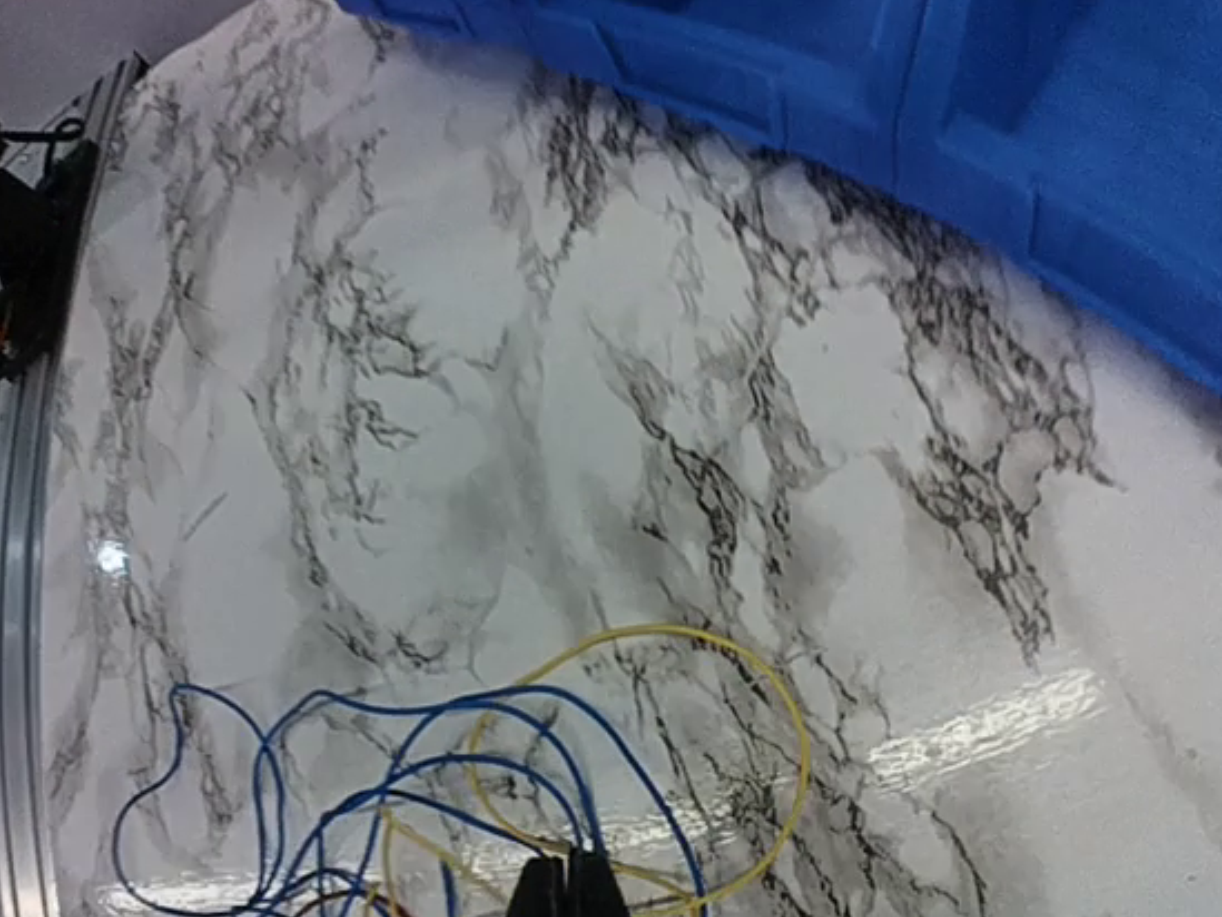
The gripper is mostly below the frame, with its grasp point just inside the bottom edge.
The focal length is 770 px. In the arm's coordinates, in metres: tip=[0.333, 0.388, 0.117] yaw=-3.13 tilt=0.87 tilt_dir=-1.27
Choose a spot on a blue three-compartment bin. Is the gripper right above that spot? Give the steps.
Blue three-compartment bin: at (1091, 121)
Where the gripper would land: (698, 830)
Offset right in the image ≈ 0.168 m
Offset up in the image ≈ 0.213 m
Image right, in the arm's axes = (cos(yaw), sin(yaw)) = (cos(-3.13), sin(-3.13)) = (-1.000, -0.012)
Image up, in the arm's axes = (-sin(yaw), cos(yaw)) = (0.012, -1.000)
Move = offset right × image right + offset up × image up = 0.168 × (-1.000, -0.012) + 0.213 × (0.012, -1.000) = (-0.165, -0.215) m
Goal = tip + move = (0.333, 0.388) + (-0.165, -0.215) = (0.168, 0.173) m
Distance to move = √((-0.165)² + (-0.215)²) = 0.271 m
Lined up (within 0.02 m)? 0.271 ≥ 0.02, so no
